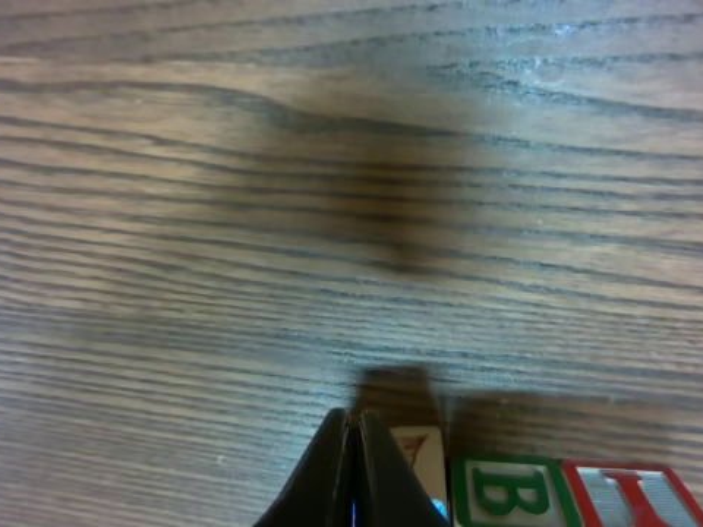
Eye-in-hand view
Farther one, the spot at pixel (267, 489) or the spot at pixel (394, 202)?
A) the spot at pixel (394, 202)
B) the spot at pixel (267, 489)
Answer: B) the spot at pixel (267, 489)
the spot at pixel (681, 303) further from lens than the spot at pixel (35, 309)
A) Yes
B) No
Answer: B) No
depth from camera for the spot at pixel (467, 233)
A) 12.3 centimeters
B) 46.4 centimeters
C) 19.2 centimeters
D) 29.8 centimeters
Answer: A) 12.3 centimeters
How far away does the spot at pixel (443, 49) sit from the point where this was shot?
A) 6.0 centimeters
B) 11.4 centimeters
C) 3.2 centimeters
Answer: B) 11.4 centimeters
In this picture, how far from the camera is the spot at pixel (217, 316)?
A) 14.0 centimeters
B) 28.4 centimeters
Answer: A) 14.0 centimeters
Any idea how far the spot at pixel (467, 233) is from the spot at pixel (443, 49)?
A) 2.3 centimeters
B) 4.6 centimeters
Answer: B) 4.6 centimeters
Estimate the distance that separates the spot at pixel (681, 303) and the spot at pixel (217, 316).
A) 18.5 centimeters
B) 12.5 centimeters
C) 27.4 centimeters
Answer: B) 12.5 centimeters
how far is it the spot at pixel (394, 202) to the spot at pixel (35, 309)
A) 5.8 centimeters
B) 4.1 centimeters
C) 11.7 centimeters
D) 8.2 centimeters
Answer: C) 11.7 centimeters
